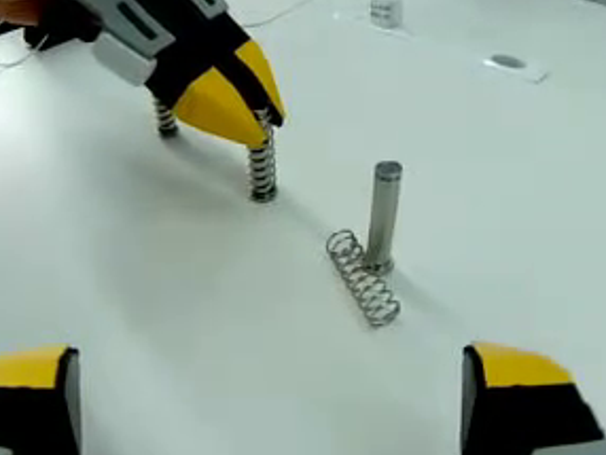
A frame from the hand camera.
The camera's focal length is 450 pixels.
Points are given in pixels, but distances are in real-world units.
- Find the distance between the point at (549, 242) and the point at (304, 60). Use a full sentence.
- Measured point to point, the point at (549, 242) and the point at (304, 60) are 30.3 centimeters apart.
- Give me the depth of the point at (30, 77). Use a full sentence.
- In this image, the depth of the point at (30, 77) is roughly 43.0 centimeters.
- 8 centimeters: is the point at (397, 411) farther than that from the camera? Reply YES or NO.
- YES
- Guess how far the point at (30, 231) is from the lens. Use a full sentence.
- The camera sees the point at (30, 231) at a depth of 23.3 centimeters.
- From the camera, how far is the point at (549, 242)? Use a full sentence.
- Relative to the camera, the point at (549, 242) sits at a depth of 22.3 centimeters.
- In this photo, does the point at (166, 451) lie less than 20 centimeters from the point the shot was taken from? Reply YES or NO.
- YES
